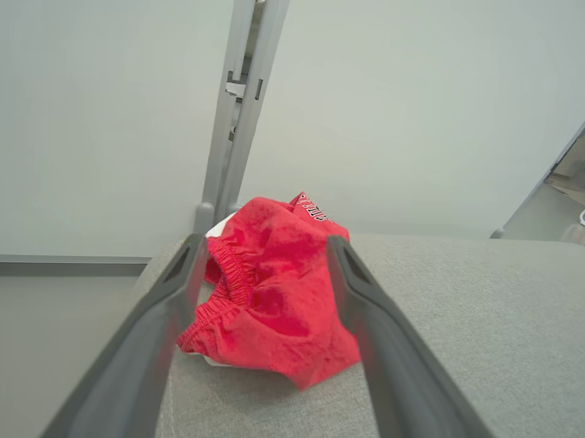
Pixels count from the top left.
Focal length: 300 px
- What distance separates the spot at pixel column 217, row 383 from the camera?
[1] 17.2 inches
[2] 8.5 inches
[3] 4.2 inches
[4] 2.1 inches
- 2
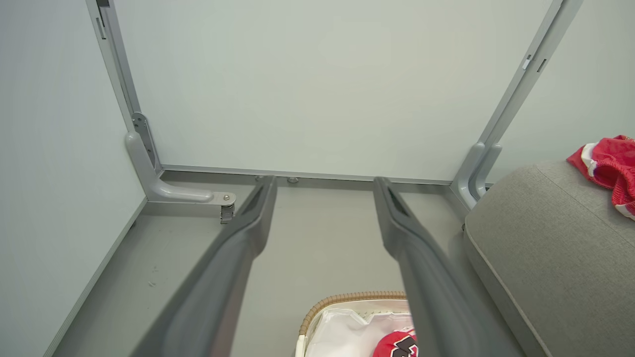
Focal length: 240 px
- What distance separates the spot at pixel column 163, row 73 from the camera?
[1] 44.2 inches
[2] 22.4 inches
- 2
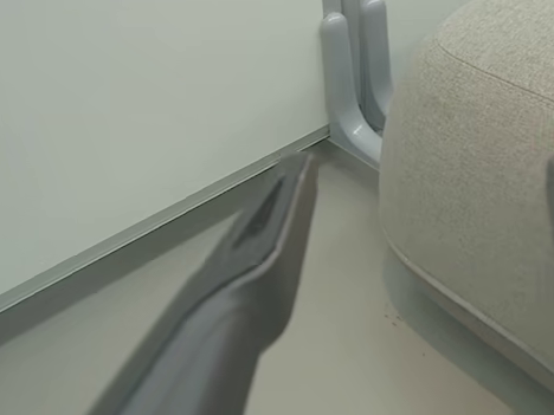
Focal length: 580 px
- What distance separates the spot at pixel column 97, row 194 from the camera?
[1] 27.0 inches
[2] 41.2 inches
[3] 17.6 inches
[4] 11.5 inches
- 1
